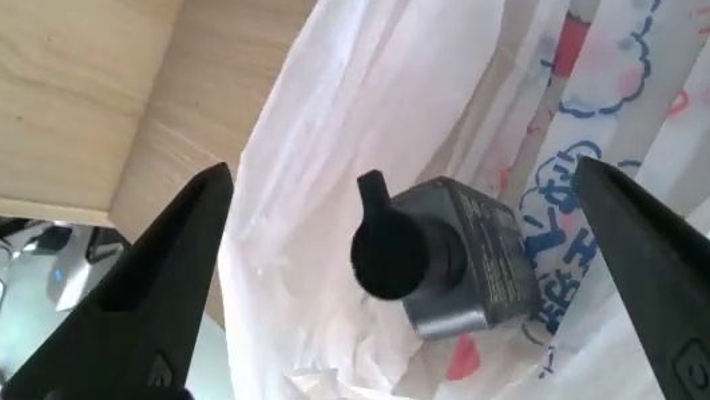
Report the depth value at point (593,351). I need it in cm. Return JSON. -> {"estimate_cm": 18.9}
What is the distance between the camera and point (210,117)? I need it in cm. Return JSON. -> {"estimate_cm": 44.3}
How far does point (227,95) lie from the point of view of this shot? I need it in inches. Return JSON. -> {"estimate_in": 17.1}
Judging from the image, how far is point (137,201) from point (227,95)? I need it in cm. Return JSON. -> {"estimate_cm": 16.9}
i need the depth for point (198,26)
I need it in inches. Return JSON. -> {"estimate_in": 18.9}
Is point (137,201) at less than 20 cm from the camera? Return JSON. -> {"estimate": false}
